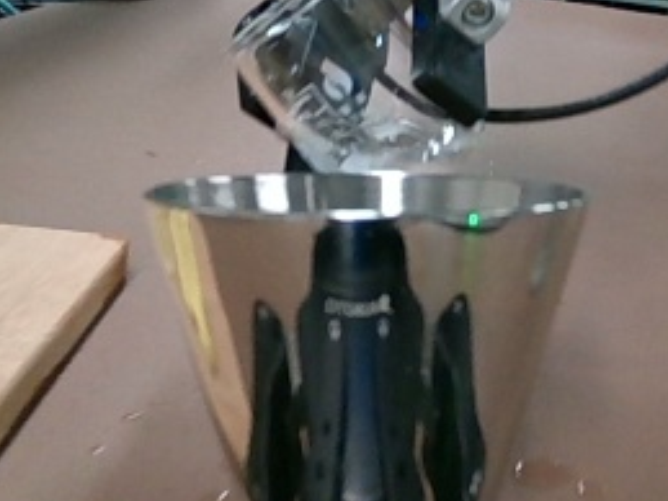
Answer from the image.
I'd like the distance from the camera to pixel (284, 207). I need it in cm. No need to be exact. That's 15 cm.
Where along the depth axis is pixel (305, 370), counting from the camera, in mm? Its depth is about 102 mm.
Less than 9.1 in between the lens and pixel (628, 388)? No.
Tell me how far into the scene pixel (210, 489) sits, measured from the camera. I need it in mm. The depth is 309 mm.
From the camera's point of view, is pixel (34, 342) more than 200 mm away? Yes.
